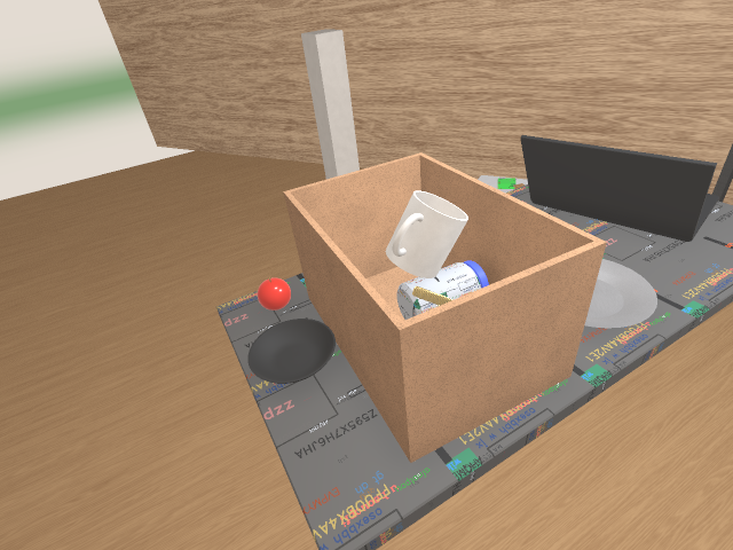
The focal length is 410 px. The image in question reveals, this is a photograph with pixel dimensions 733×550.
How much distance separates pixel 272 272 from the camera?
7.907ft

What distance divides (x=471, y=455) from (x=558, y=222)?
0.982ft

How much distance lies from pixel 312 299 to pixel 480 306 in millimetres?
413

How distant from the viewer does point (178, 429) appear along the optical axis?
158.4 cm

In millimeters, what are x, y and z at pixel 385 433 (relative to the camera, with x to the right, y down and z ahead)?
(25, 206, 535)

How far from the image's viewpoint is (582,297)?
0.484 m

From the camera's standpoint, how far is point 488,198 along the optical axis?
1.954ft

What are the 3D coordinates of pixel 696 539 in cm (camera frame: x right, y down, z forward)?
(89.4, 71.4, 111.1)

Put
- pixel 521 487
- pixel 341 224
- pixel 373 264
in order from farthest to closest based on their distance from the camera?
pixel 521 487
pixel 373 264
pixel 341 224

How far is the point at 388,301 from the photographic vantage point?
0.748m

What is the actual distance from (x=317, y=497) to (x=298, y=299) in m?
0.383

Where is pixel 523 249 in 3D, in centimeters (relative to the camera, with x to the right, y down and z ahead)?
(21.6, -3.5, 56.2)

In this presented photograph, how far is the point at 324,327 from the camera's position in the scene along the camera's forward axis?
67.5cm

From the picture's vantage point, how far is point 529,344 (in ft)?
1.588

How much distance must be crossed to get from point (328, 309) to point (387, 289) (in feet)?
0.543

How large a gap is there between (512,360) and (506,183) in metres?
1.688

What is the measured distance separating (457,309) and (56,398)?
2057 millimetres

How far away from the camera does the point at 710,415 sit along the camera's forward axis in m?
1.394

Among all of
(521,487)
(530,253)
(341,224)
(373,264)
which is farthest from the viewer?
(521,487)

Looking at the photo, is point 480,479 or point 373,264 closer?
point 373,264

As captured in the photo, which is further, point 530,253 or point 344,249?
point 344,249

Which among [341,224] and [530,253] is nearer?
[530,253]

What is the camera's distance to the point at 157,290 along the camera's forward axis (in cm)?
238.4
